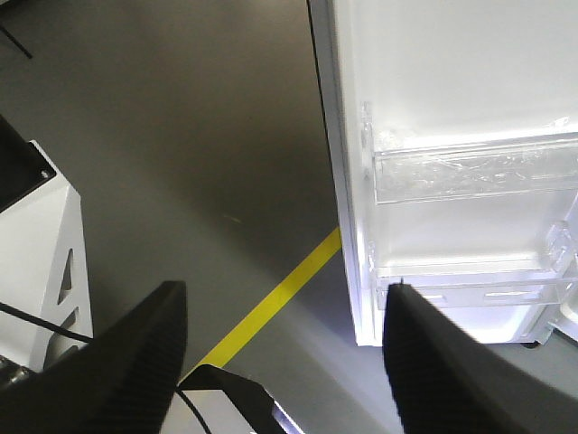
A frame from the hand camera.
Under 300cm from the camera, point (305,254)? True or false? True.
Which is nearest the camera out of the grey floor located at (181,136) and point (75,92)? grey floor located at (181,136)
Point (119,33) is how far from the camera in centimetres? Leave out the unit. 227.2
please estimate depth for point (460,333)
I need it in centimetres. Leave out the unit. 9.3
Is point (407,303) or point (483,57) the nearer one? point (407,303)
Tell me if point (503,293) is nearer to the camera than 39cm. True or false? False.
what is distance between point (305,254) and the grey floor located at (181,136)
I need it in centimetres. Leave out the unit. 73.5
